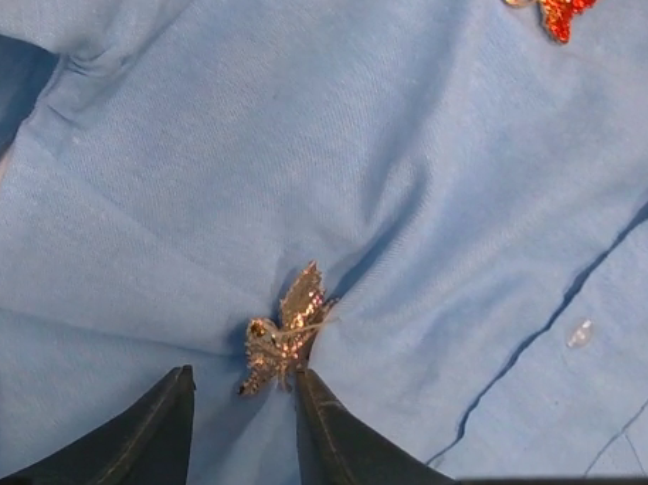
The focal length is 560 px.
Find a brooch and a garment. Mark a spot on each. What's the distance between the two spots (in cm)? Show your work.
Brooch: pixel (277, 349), depth ≈ 16.3 cm
Garment: pixel (496, 190), depth ≈ 17.9 cm
Gap across the image ≈ 8.7 cm
Depth gap = 17.9 − 16.3 = 1.6 cm
Straight-line distance = √(gap across the image² + depth gap²) = √(8.7² + 1.6²) = 8.8 cm
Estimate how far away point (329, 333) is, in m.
0.173
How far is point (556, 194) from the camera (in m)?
0.184
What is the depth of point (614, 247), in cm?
19.3
